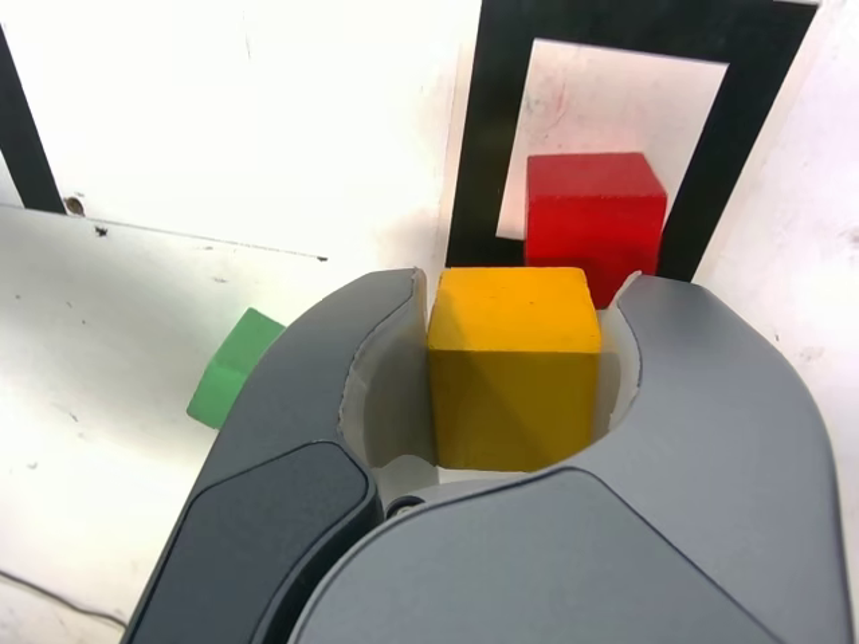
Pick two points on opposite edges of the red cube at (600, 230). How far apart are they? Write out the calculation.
Physical span ≈ 3.9 cm
Opposite edges: (526, 230), (661, 230)
Apparent span = 661 - 526 = 135 px
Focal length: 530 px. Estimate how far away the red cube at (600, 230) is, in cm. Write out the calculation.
Depth = focal length * physical span / apparent span = 530 * 3.9 / 135 = 15.3 cm
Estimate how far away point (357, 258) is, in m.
0.222
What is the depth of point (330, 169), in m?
0.201
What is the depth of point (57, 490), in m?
0.363
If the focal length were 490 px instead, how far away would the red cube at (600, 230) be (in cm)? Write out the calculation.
Depth = focal length * physical span / apparent span = 490 * 3.9 / 135 = 14.2 cm
